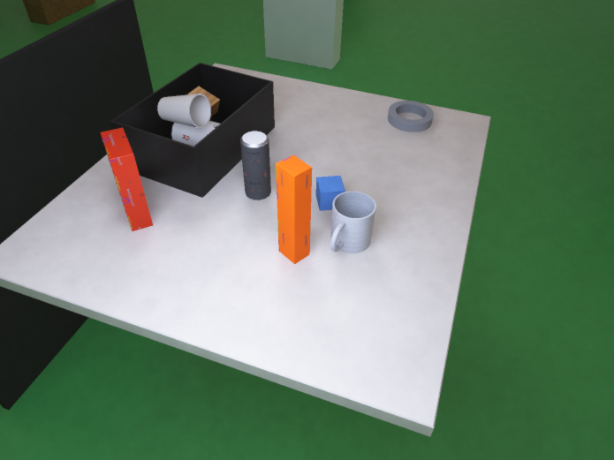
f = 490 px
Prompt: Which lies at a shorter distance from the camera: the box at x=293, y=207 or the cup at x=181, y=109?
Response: the box

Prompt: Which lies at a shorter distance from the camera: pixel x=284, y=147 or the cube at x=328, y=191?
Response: the cube at x=328, y=191

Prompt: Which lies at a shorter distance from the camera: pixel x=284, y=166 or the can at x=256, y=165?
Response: pixel x=284, y=166

